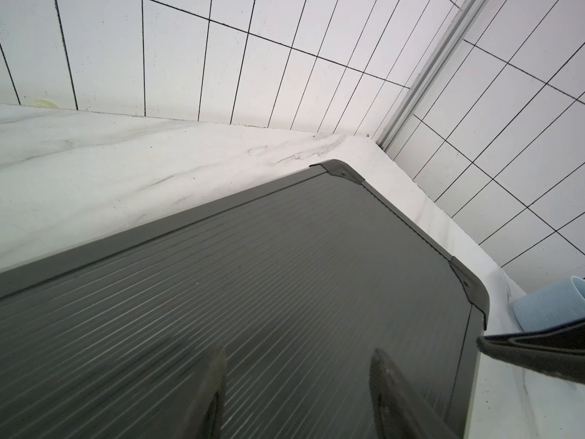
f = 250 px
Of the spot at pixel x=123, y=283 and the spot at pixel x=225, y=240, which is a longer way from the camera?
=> The spot at pixel x=225, y=240
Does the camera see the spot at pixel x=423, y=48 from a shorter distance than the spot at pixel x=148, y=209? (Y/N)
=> N
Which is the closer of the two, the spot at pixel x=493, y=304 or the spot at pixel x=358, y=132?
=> The spot at pixel x=493, y=304
